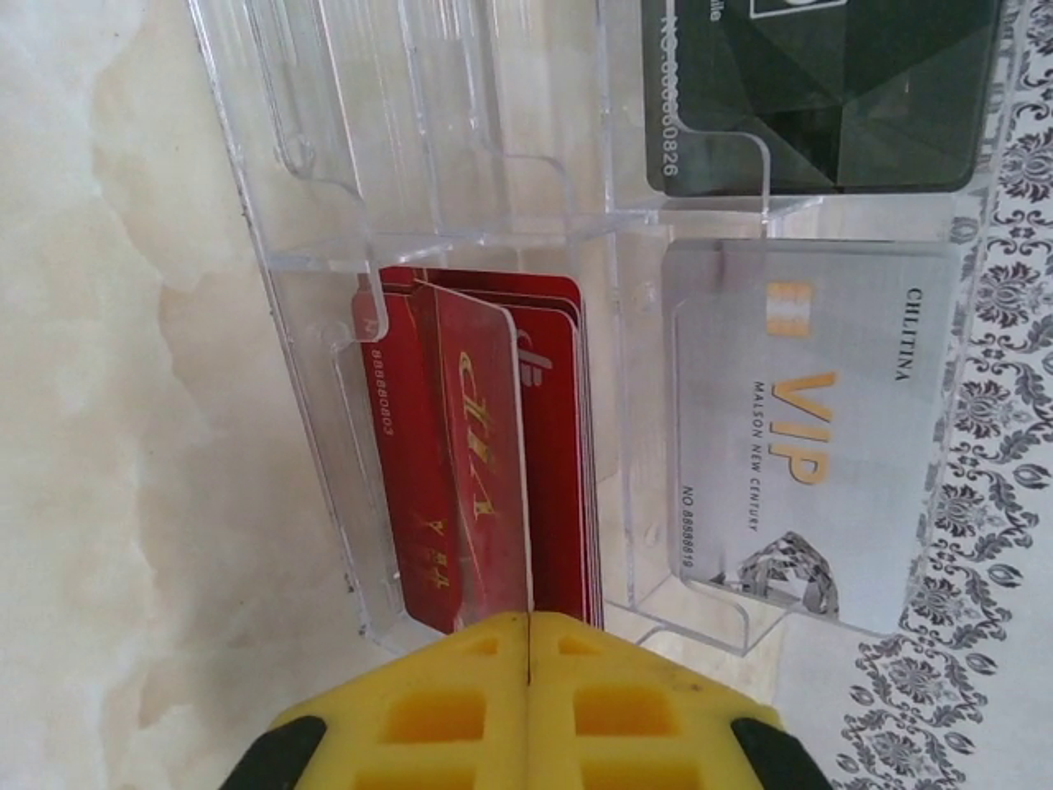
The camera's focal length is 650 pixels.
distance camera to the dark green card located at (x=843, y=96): 106 mm
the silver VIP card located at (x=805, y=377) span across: 52 mm
